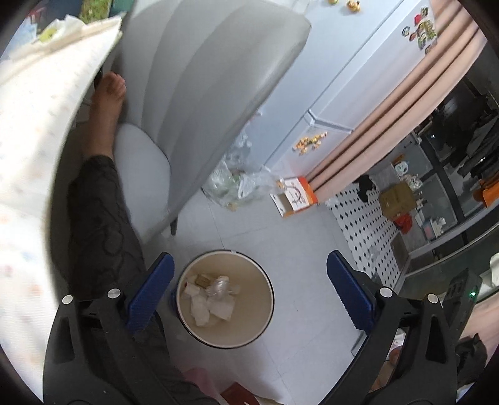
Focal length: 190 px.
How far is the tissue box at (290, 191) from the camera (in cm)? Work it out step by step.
Physical size ~ 21.4 cm
Endpoints: (285, 179), (300, 211)
Apparent size = sqrt((300 - 285)**2 + (211 - 179)**2) = 35 px
Depth = focal length * physical size / apparent size = 190 * 21.4 / 35 = 116.2 cm
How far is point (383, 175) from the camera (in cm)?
220.1
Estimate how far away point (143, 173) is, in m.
0.42
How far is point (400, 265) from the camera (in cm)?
166.5
